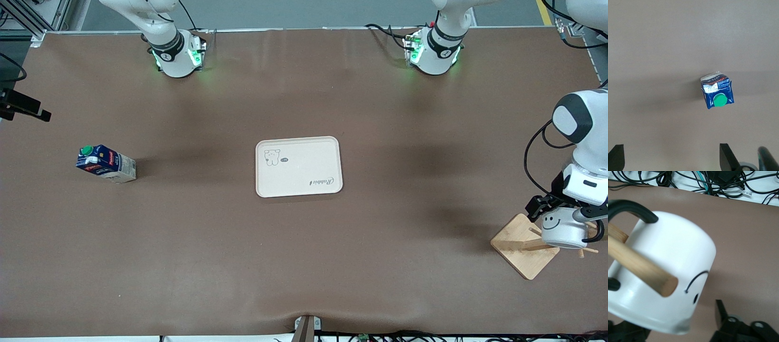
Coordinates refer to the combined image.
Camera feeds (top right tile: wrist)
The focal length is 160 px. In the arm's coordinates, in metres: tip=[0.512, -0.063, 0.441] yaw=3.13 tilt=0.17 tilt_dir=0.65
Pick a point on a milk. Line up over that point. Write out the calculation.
Milk: at (717, 93)
Where the gripper would land: (694, 77)
Error right in the picture ≈ 0.066 m
Error up in the picture ≈ -0.007 m
Picture right, in the arm's axes = (cos(yaw), sin(yaw)) = (cos(3.13), sin(3.13)) = (-1.000, 0.012)
Picture up, in the arm's axes = (-sin(yaw), cos(yaw)) = (-0.012, -1.000)
Move = error right × picture right + error up × picture up = 0.066 × (-1.000, 0.012) + (-0.007) × (-0.012, -1.000) = (-0.066, 0.008) m
Goal = tip + move = (0.512, -0.063) + (-0.066, 0.008) = (0.446, -0.055) m
Length of the move = √((-0.066)² + 0.008²) = 0.066 m
Lined up before the move (within 0.02 m)? 0.066 ≥ 0.02, so no
